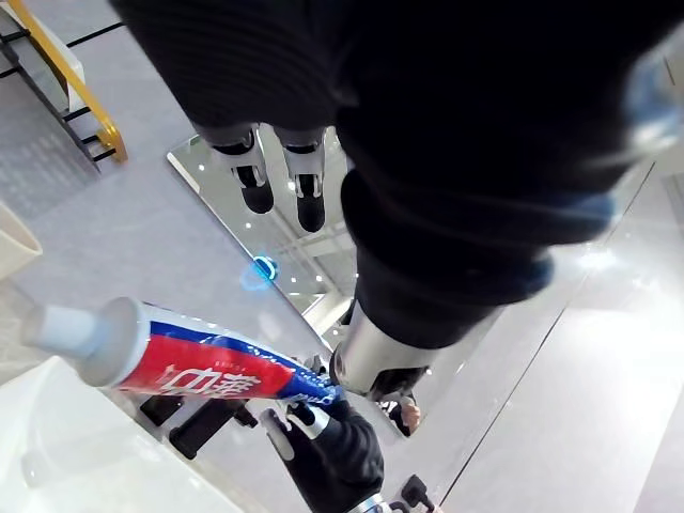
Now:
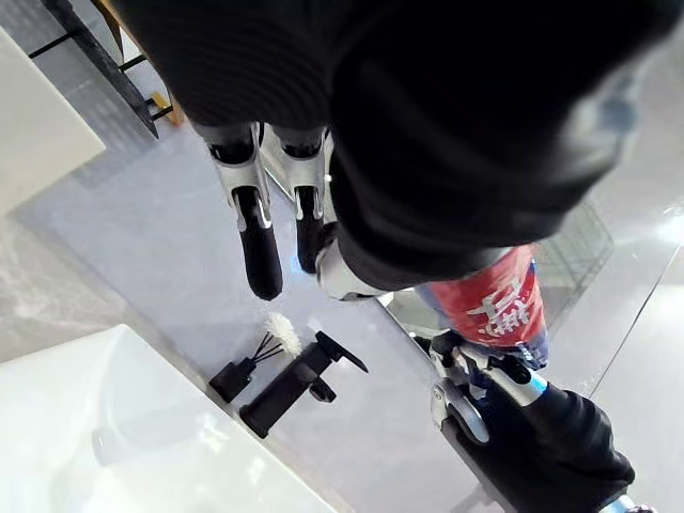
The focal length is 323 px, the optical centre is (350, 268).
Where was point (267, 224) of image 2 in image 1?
moved
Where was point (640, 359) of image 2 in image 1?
[544, 378]
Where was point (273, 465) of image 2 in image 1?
[198, 484]
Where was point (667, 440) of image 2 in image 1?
[565, 449]
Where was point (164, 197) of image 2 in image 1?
[104, 228]
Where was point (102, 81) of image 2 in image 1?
[47, 117]
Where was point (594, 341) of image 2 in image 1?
[506, 361]
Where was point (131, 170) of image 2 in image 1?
[73, 202]
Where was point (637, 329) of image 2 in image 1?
[542, 351]
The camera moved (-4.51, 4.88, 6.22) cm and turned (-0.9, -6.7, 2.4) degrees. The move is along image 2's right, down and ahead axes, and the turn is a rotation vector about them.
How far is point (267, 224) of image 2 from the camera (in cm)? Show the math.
Match in image 1: it moved, so can't triangulate
Estimated depth ≈ 12.5 cm
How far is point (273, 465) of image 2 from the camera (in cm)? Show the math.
Match in image 1: (198, 484)
Lens distortion: small
Without the rotation = (198, 484) rotated by (0.9, 6.7, -2.4) degrees = (252, 473)
Parallax in x = 252 - 273 = -21 px
Pixels from centre = 252 - 350 = -98 px
Depth = (focal length · move right - pixels from centre · move ahead) / parallax = (323 · (-4.51) - (-98) · 6.22) / (-21) = (-1456.73 - (-609.56)) / (-21) = -847.17 / (-21) = 40.3 cm
